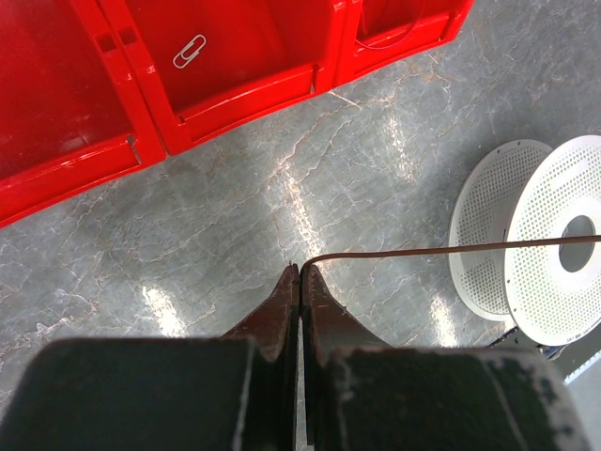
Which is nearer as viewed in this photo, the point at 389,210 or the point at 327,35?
the point at 327,35

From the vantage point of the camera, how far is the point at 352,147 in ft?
1.00

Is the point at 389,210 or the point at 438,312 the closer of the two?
the point at 389,210

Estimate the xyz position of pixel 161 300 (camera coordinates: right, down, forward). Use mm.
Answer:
(-104, 53, 265)

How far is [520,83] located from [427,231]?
0.18 meters

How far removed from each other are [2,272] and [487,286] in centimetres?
42.1

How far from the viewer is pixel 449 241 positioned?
1.191 feet

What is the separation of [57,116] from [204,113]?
9.2 cm

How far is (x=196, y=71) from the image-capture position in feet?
0.81

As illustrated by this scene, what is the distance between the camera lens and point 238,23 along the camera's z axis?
0.827 feet

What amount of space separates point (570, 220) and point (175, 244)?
1.119 ft

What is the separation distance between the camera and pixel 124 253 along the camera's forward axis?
250mm

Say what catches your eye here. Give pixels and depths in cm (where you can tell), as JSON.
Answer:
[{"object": "paper clip", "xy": [189, 50], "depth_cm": 24.3}, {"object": "spool", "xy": [540, 301], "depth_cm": 32.9}, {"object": "red bin", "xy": [234, 85]}, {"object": "wire", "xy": [451, 248]}]

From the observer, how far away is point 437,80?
330 millimetres

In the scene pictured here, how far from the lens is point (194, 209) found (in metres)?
0.26

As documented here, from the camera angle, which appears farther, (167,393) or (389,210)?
(389,210)

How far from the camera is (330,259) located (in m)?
0.31

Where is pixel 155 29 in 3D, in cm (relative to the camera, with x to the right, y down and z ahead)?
(-9.7, -12.6, 23.4)
